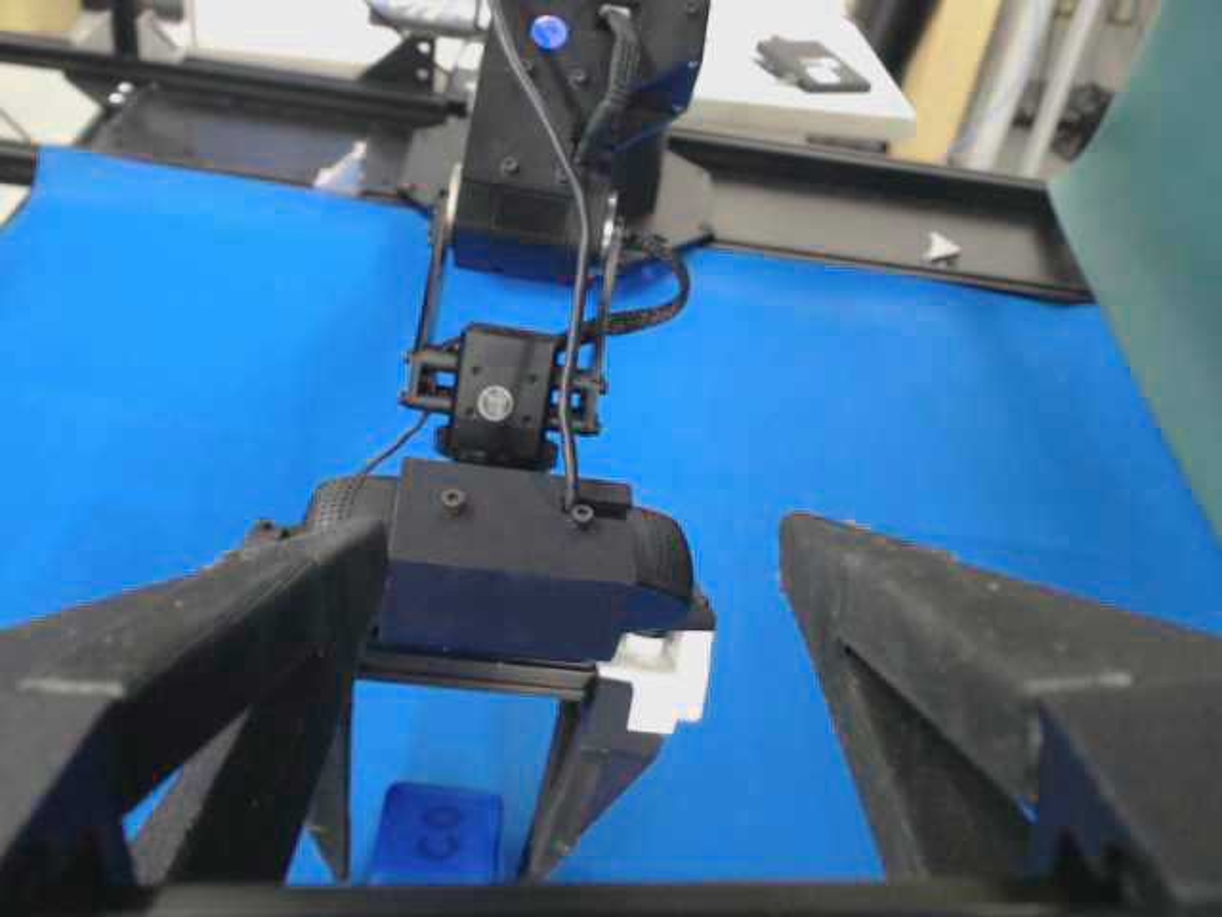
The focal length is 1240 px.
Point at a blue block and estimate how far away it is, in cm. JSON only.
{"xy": [440, 831], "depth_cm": 37.5}
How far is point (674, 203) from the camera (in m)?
0.785
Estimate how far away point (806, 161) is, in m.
0.882
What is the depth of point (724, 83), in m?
1.098
